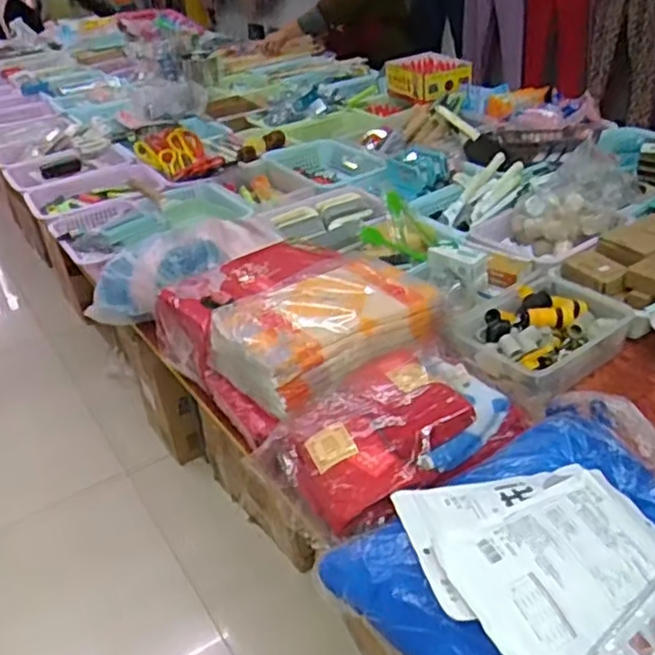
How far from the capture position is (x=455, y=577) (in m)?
0.686

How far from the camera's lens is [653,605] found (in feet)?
2.207

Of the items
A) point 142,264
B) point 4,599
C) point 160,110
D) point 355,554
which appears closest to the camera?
point 355,554

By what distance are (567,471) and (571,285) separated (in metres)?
0.516

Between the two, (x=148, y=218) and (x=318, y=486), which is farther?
(x=148, y=218)

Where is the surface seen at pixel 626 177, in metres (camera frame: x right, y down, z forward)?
(0.702, -0.352, 1.596)

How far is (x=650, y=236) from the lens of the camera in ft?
4.345

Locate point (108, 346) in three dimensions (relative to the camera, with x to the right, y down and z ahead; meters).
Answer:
(-0.714, 0.063, 2.222)

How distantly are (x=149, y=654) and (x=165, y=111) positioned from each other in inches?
66.72

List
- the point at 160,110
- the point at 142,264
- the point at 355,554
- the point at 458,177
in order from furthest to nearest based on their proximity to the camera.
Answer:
1. the point at 160,110
2. the point at 458,177
3. the point at 142,264
4. the point at 355,554

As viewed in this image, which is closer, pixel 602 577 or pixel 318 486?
pixel 602 577

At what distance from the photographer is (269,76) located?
277.9 cm

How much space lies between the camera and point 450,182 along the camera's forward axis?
1675 millimetres

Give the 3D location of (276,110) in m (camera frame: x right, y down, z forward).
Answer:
(-0.170, -0.726, 2.276)

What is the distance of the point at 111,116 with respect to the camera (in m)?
2.381

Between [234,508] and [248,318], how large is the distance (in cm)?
74.4

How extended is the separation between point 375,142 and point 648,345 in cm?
113.8

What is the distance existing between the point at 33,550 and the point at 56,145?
1295mm

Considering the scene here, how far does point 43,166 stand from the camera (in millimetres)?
2078

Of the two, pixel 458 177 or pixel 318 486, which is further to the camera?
pixel 458 177

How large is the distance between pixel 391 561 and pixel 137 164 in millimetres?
1541

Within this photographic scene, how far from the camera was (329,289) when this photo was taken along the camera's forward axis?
3.725 feet

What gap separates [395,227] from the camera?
1.423 metres
